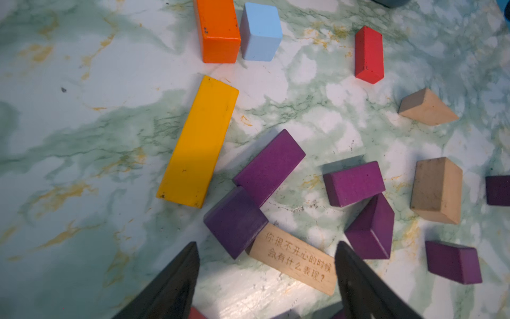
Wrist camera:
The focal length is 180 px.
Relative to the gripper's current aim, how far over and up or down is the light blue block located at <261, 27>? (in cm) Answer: 0.2 centimetres left, 10.6 centimetres up
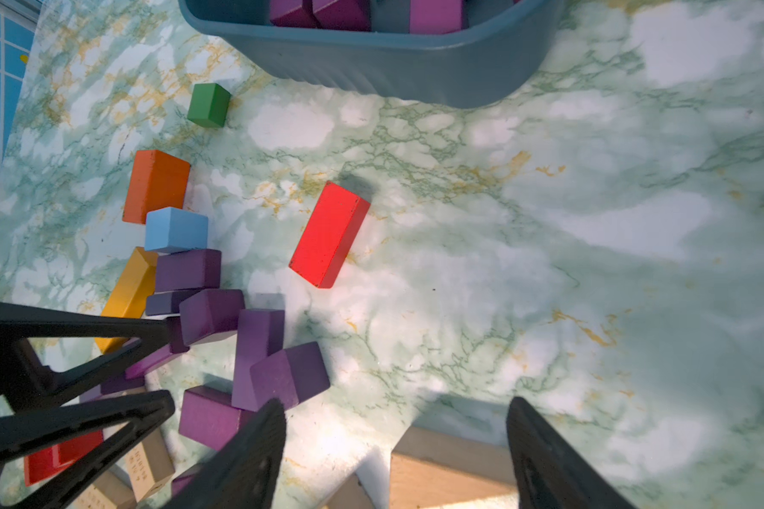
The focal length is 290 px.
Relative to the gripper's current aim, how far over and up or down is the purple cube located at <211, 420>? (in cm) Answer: 12.3 centimetres left, 9.8 centimetres down
